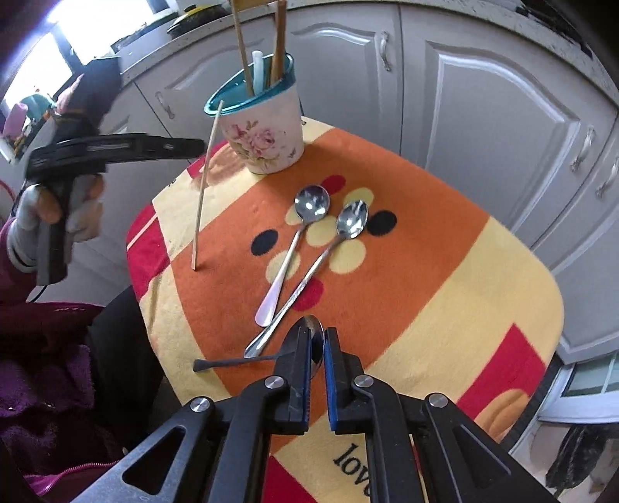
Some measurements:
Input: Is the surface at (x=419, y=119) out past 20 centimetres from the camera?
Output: Yep
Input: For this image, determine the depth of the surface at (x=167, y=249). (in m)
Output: Approximately 0.289 metres
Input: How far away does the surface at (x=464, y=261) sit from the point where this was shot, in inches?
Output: Approximately 8.0 inches
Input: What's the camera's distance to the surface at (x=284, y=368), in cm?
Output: Approximately 8.9 centimetres
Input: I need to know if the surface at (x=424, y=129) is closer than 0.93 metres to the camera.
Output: Yep
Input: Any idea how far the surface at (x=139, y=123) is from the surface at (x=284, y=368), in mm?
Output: Approximately 752 millimetres
